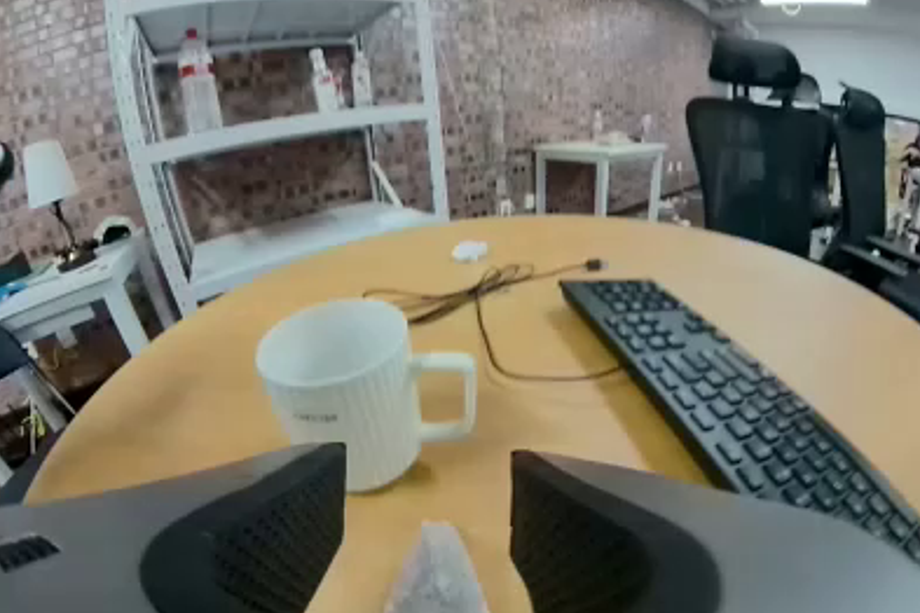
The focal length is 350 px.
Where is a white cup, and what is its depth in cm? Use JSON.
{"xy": [349, 387], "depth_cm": 15.9}
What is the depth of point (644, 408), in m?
0.23
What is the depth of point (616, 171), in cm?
274.3
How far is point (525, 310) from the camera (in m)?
0.38
